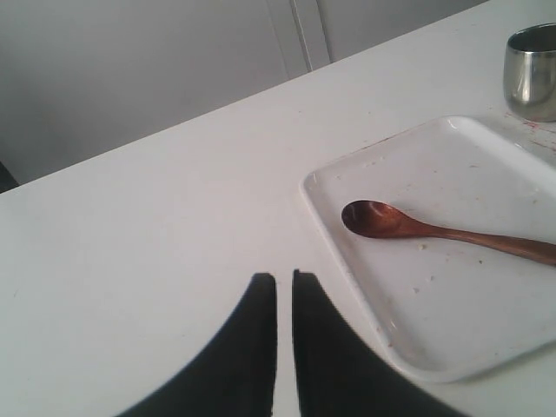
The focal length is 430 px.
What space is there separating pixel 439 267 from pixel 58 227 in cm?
49.7

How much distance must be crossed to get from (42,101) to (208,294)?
0.69 m

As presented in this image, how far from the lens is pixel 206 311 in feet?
1.38

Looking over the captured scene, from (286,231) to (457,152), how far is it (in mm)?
213

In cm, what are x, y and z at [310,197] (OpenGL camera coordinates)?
(3.9, -1.0, -48.6)

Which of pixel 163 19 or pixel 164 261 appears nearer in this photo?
pixel 164 261

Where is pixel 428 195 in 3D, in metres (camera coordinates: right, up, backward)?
(0.160, -0.006, -0.452)

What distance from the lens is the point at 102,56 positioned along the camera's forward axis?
2.828 feet

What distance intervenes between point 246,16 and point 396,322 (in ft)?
2.29

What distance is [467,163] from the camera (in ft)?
1.53

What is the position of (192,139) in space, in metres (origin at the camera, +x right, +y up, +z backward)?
(-0.134, 0.080, -0.683)

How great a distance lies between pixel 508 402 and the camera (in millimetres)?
309

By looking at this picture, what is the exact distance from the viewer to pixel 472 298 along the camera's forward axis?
36.0cm

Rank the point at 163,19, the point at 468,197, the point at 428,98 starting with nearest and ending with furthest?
the point at 468,197, the point at 428,98, the point at 163,19

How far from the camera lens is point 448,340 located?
34.2 centimetres

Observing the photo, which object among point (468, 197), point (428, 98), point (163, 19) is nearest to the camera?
point (468, 197)

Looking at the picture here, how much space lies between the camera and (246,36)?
889mm

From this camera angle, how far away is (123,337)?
427 millimetres

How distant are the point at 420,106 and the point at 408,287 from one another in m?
0.28

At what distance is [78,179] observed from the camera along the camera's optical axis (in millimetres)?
686

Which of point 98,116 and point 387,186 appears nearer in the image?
point 387,186

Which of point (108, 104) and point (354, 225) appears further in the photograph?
point (108, 104)

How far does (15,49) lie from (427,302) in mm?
853
